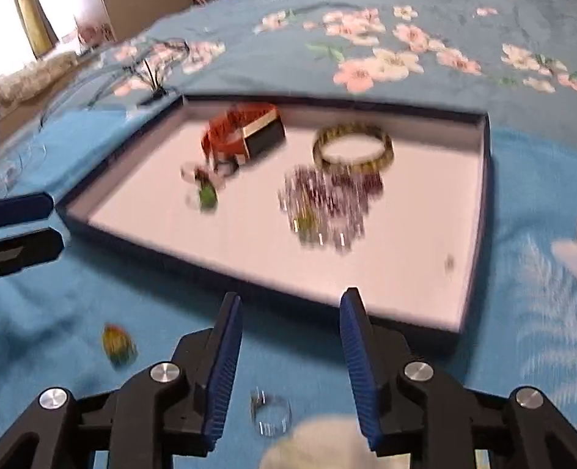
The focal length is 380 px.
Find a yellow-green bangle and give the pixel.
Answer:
(353, 148)

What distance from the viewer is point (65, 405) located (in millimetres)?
63

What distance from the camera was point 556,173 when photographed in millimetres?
223

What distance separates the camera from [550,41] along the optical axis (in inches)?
25.39

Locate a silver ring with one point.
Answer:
(271, 411)

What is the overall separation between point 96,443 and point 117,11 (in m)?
2.74

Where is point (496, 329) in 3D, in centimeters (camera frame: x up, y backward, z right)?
(-5.0, -16.5, 10.4)

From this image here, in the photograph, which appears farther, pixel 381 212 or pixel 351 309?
pixel 381 212

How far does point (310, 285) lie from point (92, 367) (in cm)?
13.8

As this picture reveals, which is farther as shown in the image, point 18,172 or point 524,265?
point 18,172

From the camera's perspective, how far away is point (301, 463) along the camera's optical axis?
14.2 cm

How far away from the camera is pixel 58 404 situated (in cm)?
6.3

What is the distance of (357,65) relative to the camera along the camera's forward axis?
52.2cm

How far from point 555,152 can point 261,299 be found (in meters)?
0.25

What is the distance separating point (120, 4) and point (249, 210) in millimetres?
2590

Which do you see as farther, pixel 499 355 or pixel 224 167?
pixel 224 167

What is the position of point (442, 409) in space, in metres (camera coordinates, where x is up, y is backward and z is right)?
(-0.036, -0.065, 0.031)

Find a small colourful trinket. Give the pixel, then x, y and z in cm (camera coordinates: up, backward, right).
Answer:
(120, 344), at (-6.3, -19.1, -9.5)

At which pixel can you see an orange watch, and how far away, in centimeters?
[242,136], 28.9 centimeters

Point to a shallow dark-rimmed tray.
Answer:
(466,277)

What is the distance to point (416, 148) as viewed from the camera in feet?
0.91

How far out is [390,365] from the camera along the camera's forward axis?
85mm
